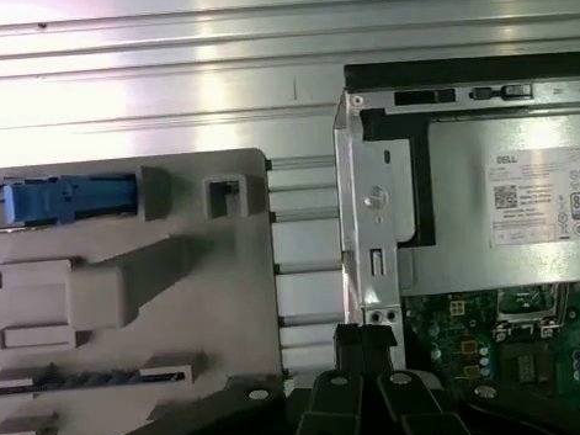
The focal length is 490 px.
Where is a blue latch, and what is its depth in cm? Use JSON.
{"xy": [65, 197], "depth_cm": 24.0}
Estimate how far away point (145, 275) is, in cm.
26.9
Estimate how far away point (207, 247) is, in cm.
36.5
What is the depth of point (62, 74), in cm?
37.6
